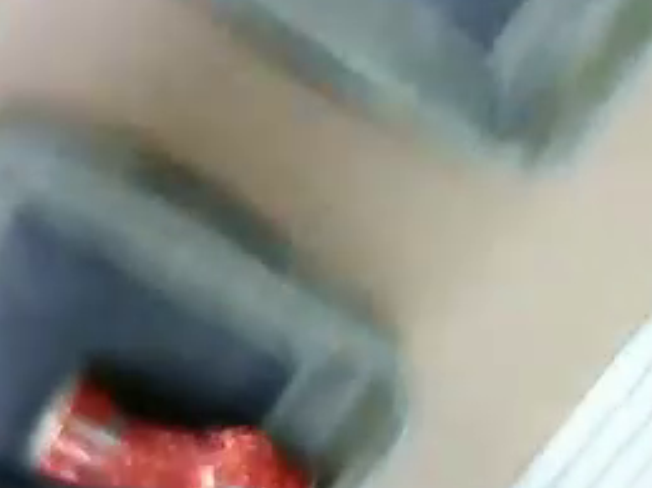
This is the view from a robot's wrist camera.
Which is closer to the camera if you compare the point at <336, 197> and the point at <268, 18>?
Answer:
The point at <268, 18>
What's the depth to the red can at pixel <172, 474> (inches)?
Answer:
15.6 inches
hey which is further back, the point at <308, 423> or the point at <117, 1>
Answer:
The point at <308, 423>
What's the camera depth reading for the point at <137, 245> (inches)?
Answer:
16.2 inches
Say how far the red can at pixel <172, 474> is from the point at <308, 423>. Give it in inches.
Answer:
3.1 inches
